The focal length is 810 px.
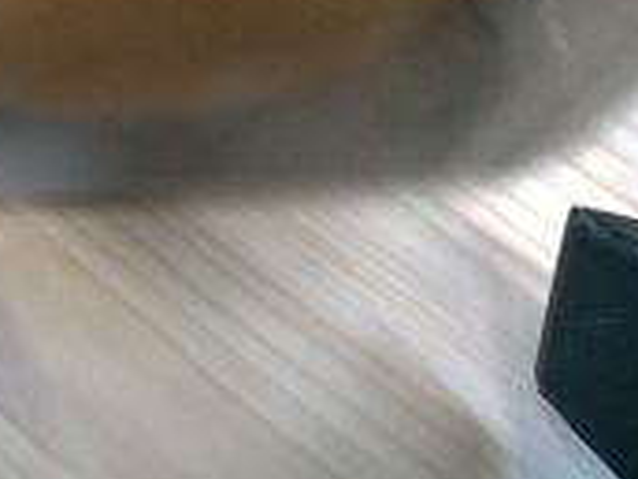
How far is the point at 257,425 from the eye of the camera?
4.26 inches

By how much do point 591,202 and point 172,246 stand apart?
0.216 ft

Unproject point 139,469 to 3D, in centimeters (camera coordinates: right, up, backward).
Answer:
(-2.3, -2.9, -10.2)

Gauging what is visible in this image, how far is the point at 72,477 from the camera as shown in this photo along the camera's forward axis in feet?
0.325

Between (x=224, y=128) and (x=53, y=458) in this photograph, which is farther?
(x=224, y=128)

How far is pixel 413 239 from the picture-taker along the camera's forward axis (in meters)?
0.127

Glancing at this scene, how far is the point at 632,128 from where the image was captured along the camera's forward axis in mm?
146

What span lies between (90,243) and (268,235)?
2.6cm

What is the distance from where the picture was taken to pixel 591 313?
0.088 meters

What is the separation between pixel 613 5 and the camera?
0.160 meters

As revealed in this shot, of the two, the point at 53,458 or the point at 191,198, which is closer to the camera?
the point at 53,458

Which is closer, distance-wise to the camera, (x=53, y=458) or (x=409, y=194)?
(x=53, y=458)

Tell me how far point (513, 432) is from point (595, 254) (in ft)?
0.124

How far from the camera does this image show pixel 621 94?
149 mm

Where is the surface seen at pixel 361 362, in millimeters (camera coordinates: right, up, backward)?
(5, -17, -116)

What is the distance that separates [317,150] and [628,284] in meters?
0.058

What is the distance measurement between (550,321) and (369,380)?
0.094 ft

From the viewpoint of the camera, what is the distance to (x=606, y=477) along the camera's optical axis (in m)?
0.116

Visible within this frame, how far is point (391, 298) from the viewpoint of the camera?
0.398ft

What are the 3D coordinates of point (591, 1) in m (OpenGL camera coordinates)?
(0.048, 0.043, -0.159)

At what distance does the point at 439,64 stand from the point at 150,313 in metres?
0.067
